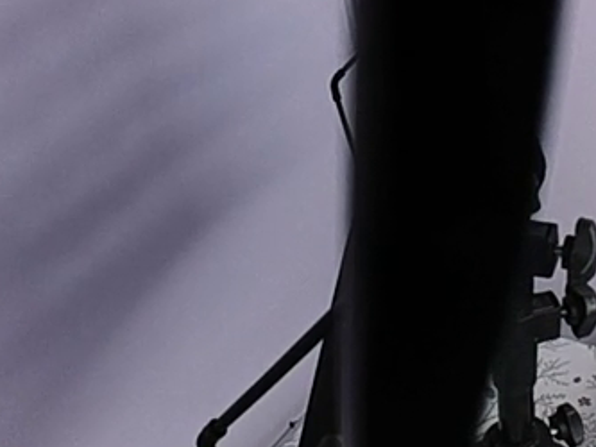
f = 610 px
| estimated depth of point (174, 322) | 61.8 cm |
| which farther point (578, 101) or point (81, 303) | point (578, 101) |
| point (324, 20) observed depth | 71.8 cm |
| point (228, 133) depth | 63.1 cm |
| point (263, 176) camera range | 68.3 cm |
